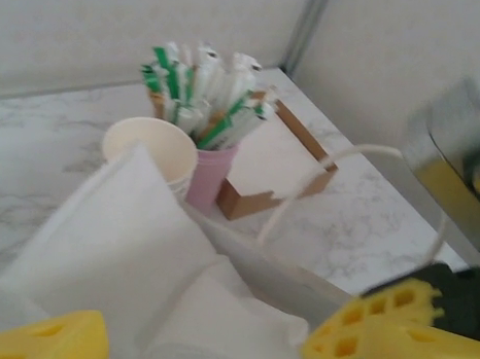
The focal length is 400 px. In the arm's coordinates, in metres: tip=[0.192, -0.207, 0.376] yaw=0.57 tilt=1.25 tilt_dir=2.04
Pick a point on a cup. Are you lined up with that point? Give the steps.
Cup: at (172, 149)
Where the gripper would land if lowered straight down: below the picture
Offset right in the picture ~ -0.012 m
Offset up in the picture ~ 0.274 m
Picture right, in the arm's axes = (cos(yaw), sin(yaw)) = (cos(0.57), sin(0.57)) = (0.842, 0.540)
Picture up, in the arm's axes = (-sin(yaw), cos(yaw)) = (-0.540, 0.842)
Move = offset right * picture right + offset up * picture up = -0.012 * (0.842, 0.540) + 0.274 * (-0.540, 0.842) = (-0.158, 0.224) m
New position = tip + move = (0.192, -0.207) + (-0.158, 0.224) = (0.034, 0.017) m
Distance to move = sqrt((-0.158)**2 + 0.224**2) = 0.274 m
Lined up (within 0.02 m)? 0.274 >= 0.02, so no
